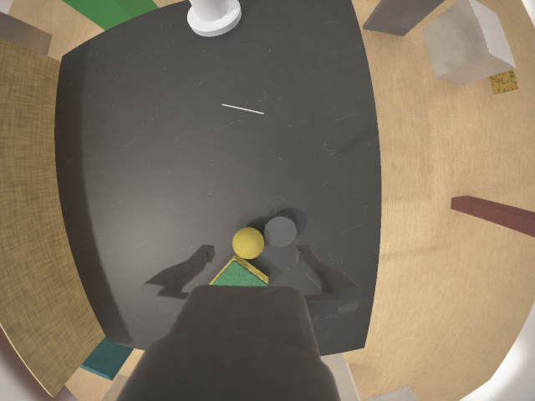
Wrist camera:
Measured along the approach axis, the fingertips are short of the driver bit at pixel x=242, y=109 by 6.6 inches.
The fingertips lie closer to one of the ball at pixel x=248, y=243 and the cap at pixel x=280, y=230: the ball.
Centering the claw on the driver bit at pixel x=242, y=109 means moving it 1.0 inches to the left and 5.8 inches up.
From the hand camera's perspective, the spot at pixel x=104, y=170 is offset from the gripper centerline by 2.5 inches up.
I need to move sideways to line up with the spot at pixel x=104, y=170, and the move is 11.3 inches to the left.
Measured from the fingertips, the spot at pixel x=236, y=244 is 5.5 inches away.
